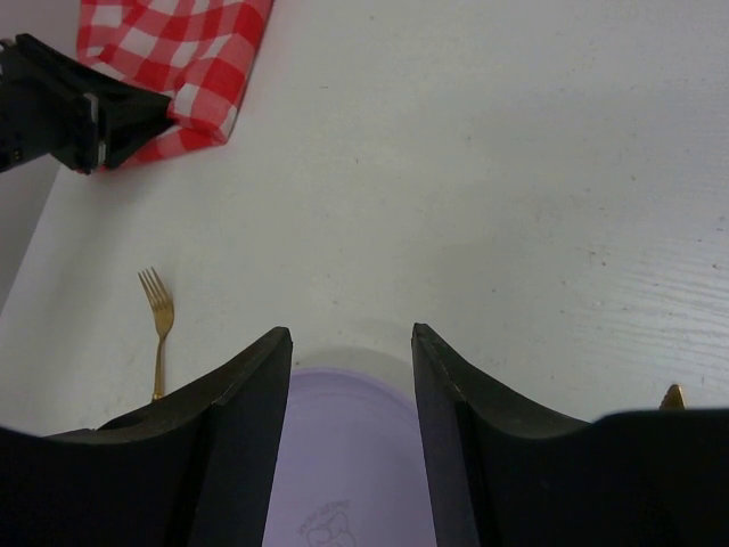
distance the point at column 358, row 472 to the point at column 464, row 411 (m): 0.202
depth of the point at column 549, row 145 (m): 0.248
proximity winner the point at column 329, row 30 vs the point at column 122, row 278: point at column 329, row 30
